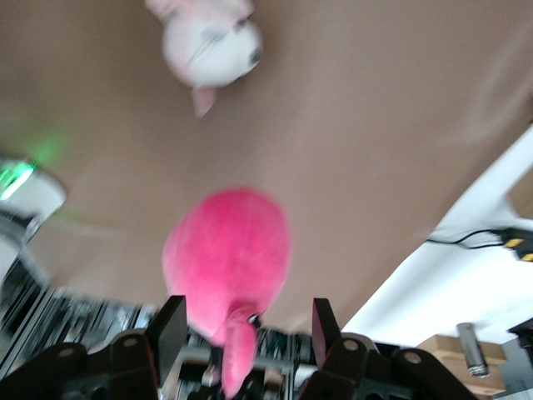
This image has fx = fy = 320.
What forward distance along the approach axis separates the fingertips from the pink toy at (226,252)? 16.4 cm
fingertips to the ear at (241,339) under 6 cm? No
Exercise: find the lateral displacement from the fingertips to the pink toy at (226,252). 3.3 cm left
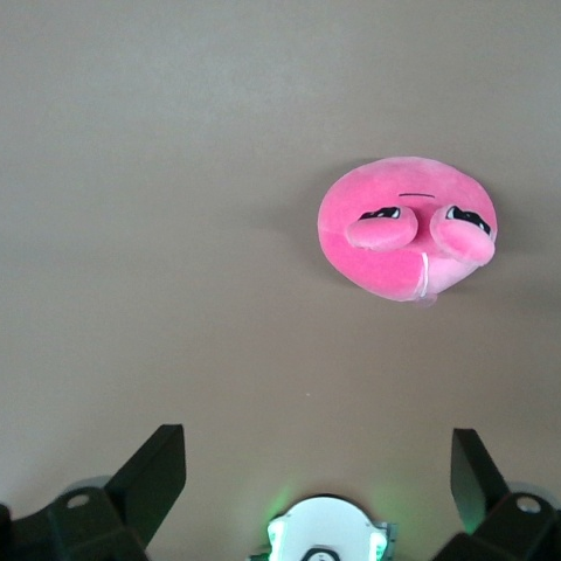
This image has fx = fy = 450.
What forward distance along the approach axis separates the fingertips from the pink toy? 21.6 cm
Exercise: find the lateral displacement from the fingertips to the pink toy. 5.9 cm right
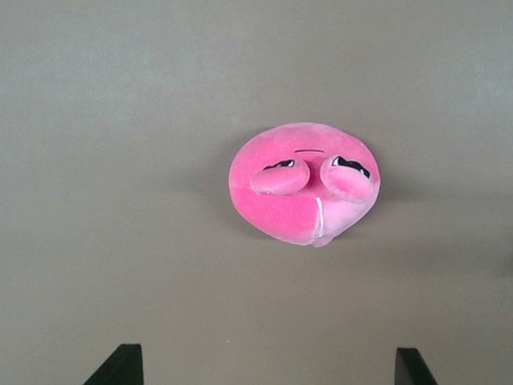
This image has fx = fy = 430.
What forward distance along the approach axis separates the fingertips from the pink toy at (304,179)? 27.4 cm
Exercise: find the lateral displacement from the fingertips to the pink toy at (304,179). 1.8 cm right
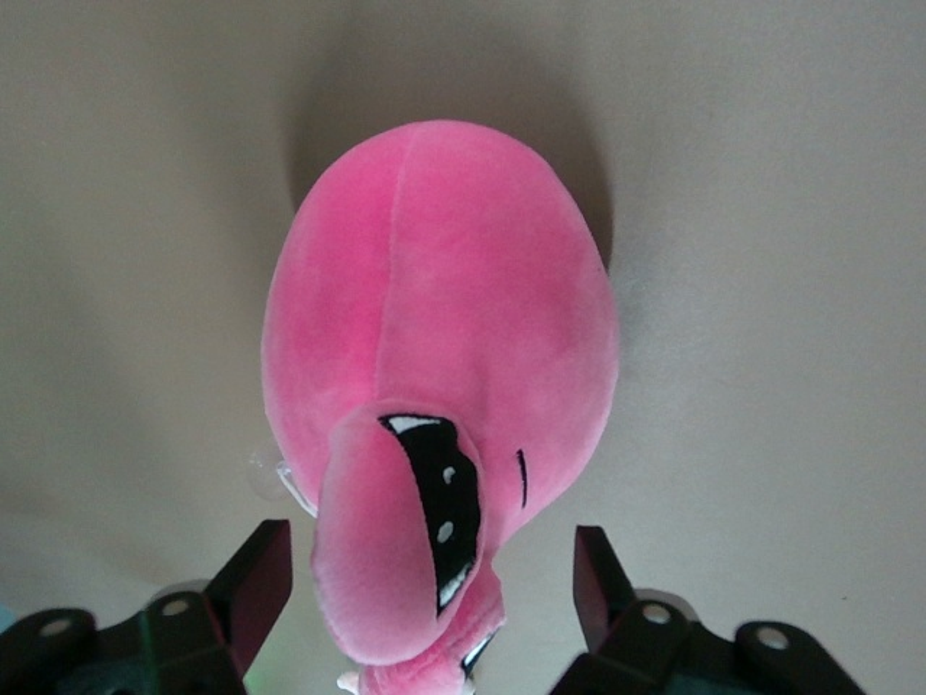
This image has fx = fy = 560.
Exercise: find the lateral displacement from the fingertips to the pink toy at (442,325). 0.3 cm right
